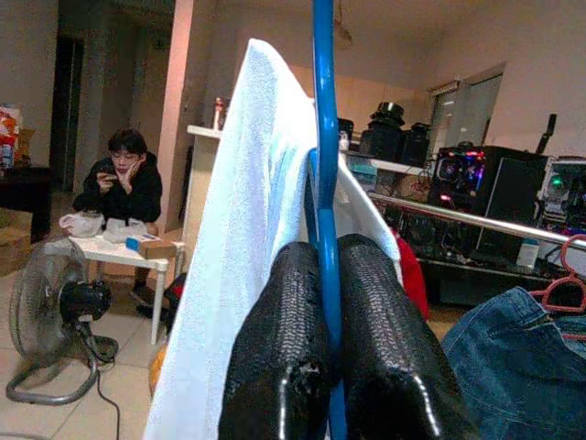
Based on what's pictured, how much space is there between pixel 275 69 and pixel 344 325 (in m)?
0.16

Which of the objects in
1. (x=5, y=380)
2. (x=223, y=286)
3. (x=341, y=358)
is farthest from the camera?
(x=5, y=380)

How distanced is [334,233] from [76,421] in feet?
4.48

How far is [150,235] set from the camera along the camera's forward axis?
1645 mm

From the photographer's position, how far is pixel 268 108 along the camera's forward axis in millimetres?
186

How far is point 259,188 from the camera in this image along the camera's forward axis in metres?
0.18

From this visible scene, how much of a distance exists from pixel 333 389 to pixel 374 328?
1.5cm

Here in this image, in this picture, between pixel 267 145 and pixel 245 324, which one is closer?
pixel 245 324

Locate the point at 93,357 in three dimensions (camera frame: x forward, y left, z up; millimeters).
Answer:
(1273, 693, -491)

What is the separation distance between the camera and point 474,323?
0.57 metres

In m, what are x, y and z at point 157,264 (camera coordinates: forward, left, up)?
(1.457, 0.540, -0.193)

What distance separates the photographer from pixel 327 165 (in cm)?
8.3

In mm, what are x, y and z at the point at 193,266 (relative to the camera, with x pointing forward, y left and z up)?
(188, 51, -26)

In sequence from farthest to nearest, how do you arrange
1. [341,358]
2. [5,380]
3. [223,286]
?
[5,380] > [223,286] > [341,358]

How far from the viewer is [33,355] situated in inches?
45.36

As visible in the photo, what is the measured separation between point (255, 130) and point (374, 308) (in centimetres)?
13.8

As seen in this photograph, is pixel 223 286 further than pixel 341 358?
Yes

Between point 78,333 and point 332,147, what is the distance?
1464 millimetres

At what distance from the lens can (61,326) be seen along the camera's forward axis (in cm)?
124.0

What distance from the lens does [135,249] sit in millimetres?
1531

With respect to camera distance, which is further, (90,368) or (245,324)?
(90,368)

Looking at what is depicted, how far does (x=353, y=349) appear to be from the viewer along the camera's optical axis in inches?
2.46

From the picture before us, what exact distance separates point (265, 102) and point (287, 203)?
0.318 feet
